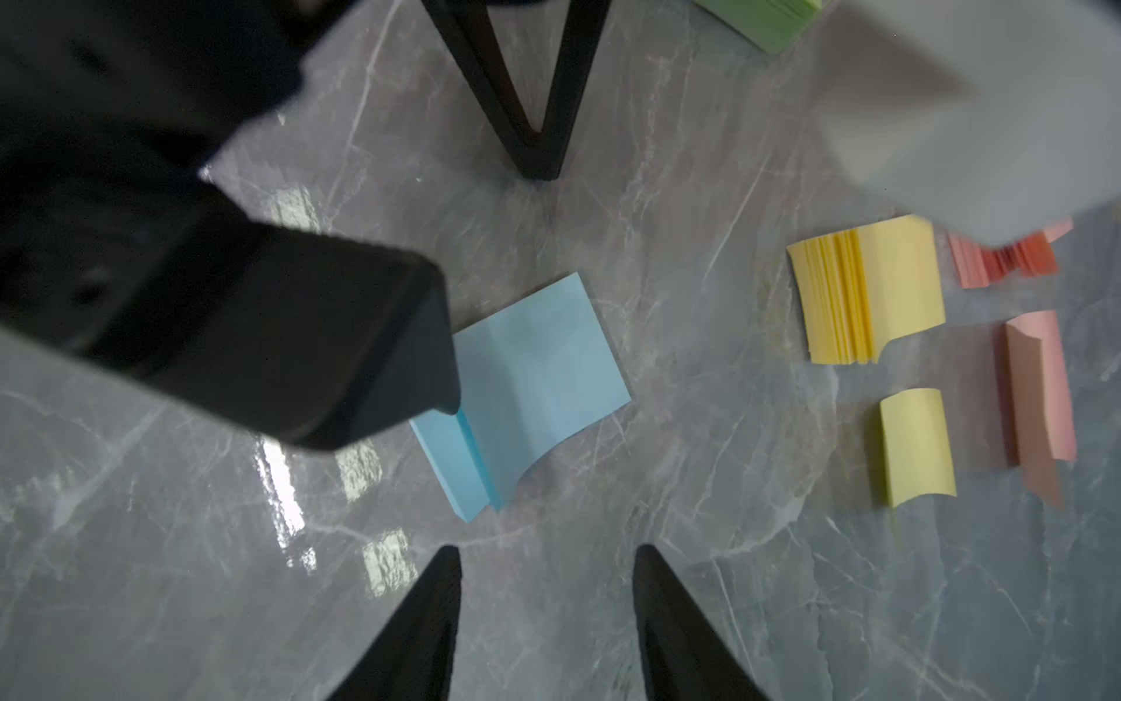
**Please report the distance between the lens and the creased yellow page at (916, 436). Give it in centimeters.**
20 centimeters

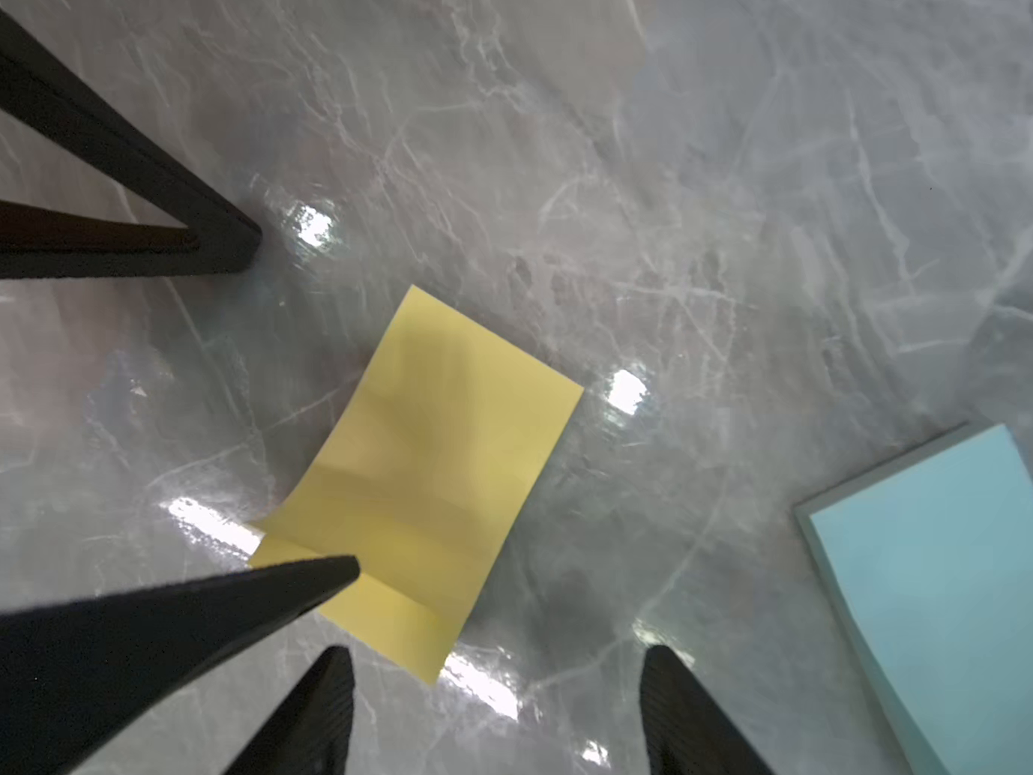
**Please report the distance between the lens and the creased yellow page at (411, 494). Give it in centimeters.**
13 centimeters

